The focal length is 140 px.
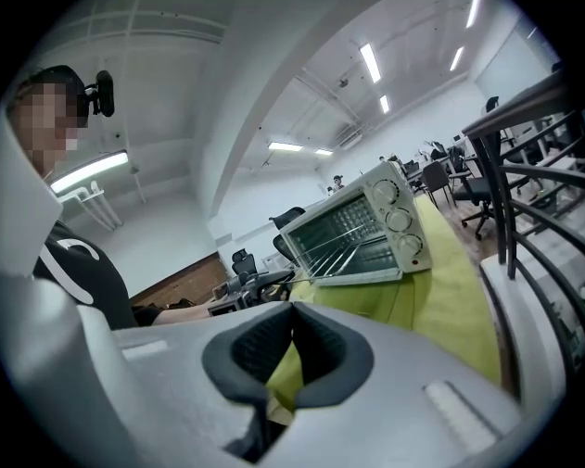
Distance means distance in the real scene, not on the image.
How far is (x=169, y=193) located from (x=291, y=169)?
13.711 feet

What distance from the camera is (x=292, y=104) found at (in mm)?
2402

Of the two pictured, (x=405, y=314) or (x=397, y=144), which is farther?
(x=397, y=144)

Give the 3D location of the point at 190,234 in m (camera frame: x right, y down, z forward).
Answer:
(-2.151, 0.002, 2.566)

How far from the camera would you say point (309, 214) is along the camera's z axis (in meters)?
0.417

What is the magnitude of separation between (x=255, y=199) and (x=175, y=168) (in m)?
2.111

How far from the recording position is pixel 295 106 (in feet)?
8.160

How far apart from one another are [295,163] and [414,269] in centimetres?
542.2

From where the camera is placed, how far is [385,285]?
1.022 ft

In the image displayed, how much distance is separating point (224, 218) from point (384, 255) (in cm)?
334.7

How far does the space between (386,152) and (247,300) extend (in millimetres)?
5975

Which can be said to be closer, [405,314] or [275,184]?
[405,314]

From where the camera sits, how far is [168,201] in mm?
2413

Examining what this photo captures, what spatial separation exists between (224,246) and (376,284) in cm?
308.3

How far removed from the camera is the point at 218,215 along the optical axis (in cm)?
290.8

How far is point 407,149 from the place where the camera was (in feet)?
11.542

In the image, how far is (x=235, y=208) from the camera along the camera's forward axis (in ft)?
10.934

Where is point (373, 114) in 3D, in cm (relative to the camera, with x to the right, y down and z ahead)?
(284.0, -419.9, 359.8)

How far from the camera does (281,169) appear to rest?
15.745 ft

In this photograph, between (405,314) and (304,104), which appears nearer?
(405,314)

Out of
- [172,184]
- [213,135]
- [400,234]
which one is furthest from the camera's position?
[172,184]

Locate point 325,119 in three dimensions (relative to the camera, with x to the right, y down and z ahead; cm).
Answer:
(98.8, -339.0, 337.4)

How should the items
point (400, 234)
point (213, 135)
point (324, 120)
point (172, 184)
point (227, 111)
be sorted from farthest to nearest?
point (324, 120) > point (172, 184) > point (213, 135) > point (227, 111) > point (400, 234)
